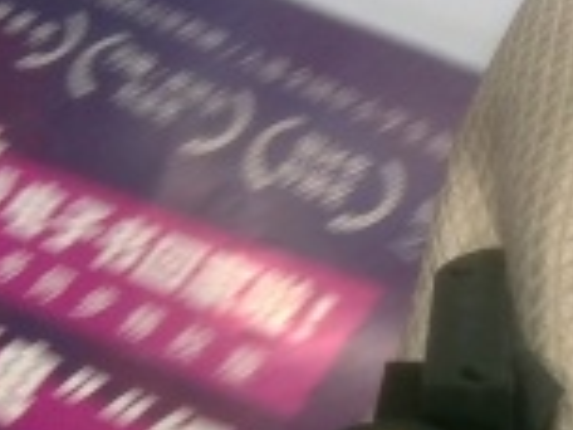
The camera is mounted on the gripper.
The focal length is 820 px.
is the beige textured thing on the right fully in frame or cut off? Cut off by the frame edge
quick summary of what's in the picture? A blurry close-up of a purple and magenta printed surface with white lettering and laurel-like emblems, next to a beige textured object and a dark piece at the lower right.
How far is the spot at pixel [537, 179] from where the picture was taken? 86 millimetres
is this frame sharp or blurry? It's quite blurry, with the printed text smeared by what looks like motion blur.
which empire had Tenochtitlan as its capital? The Aztec Empire
